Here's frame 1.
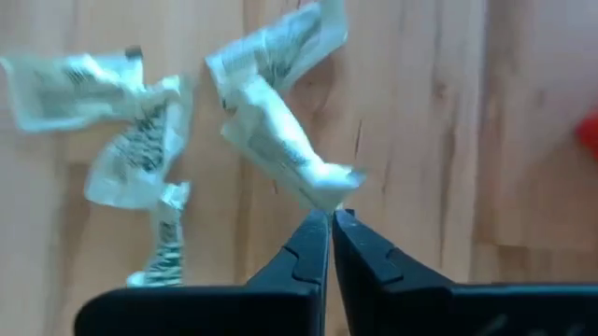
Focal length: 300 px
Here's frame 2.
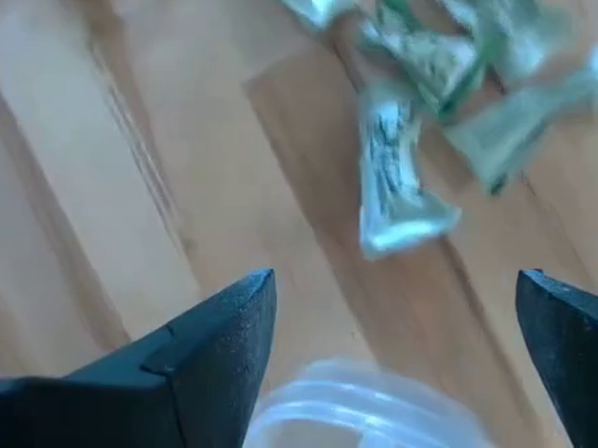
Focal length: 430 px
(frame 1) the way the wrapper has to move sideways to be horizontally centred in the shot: right.
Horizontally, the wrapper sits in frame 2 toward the right.
